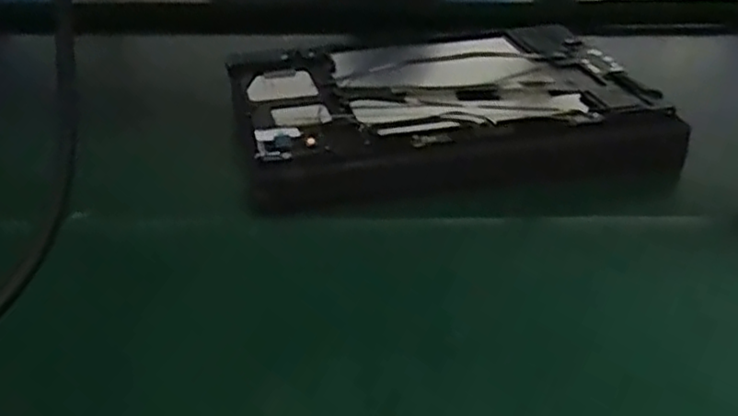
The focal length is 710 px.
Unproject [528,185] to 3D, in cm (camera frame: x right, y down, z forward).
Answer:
(8.4, -1.2, 37.7)

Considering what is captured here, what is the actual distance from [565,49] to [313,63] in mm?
170

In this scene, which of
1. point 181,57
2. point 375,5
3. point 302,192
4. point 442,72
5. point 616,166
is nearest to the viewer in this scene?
point 302,192

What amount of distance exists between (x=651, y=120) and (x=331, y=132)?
0.178 m

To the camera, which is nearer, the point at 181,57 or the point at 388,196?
the point at 388,196

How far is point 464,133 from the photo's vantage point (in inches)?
15.07

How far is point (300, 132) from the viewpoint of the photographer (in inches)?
15.00

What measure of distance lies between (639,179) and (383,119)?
14.5cm

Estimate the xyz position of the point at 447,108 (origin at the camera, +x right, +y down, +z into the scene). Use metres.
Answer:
(0.046, -0.058, 0.415)

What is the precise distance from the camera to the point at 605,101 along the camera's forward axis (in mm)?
412

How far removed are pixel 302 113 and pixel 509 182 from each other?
0.121m

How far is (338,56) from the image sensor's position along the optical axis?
18.53 inches

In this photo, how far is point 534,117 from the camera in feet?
1.302

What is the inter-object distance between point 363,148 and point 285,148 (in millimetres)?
40

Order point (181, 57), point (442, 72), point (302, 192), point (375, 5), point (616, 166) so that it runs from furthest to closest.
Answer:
1. point (375, 5)
2. point (181, 57)
3. point (442, 72)
4. point (616, 166)
5. point (302, 192)

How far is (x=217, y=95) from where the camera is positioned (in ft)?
1.731

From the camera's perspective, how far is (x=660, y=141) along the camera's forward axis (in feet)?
1.292

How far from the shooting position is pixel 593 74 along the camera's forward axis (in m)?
0.444

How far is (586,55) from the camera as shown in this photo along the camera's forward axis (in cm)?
46.3

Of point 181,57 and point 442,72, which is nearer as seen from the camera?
point 442,72

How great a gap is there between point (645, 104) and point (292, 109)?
20.3cm

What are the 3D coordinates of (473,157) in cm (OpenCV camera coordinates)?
(5.4, -2.6, 37.1)

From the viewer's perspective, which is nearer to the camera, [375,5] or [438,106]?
[438,106]
